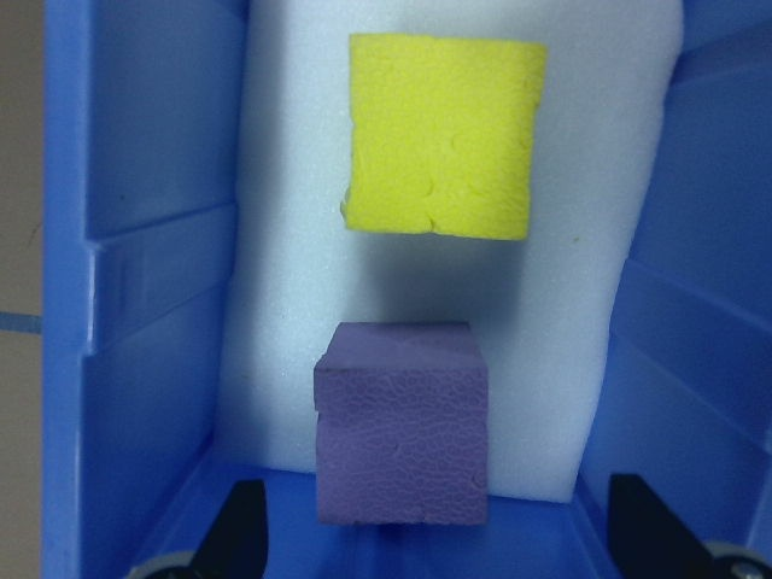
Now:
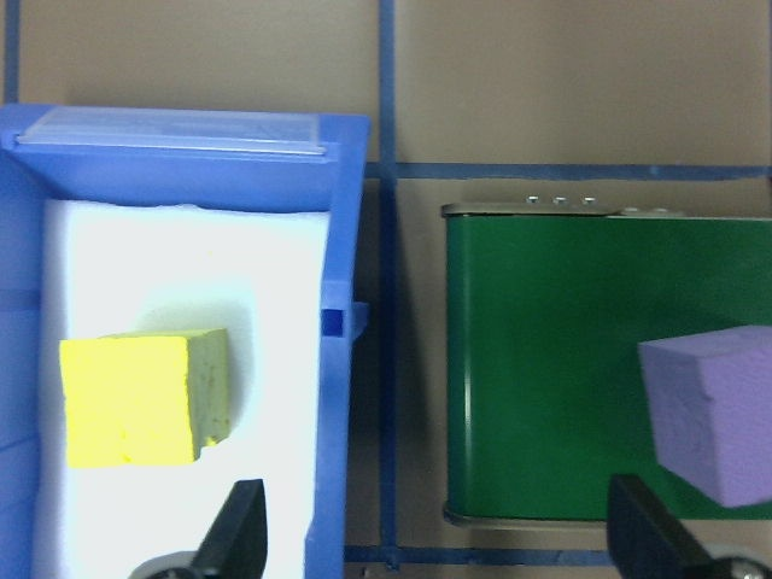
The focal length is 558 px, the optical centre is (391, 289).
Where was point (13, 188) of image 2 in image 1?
out of view
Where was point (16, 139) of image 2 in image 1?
out of view
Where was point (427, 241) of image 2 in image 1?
out of view
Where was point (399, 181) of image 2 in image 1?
out of view
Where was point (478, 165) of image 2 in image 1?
out of view
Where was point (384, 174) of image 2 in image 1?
out of view
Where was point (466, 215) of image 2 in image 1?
out of view
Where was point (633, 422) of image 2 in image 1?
out of view
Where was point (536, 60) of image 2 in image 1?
out of view
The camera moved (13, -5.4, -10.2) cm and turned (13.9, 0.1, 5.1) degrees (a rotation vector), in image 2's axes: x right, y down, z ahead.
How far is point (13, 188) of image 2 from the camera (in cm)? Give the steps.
Match in image 1: out of view, so can't triangulate
Depth ~ 28.9 cm
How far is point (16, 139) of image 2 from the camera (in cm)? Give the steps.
Match in image 1: out of view, so can't triangulate
Depth ~ 27.8 cm
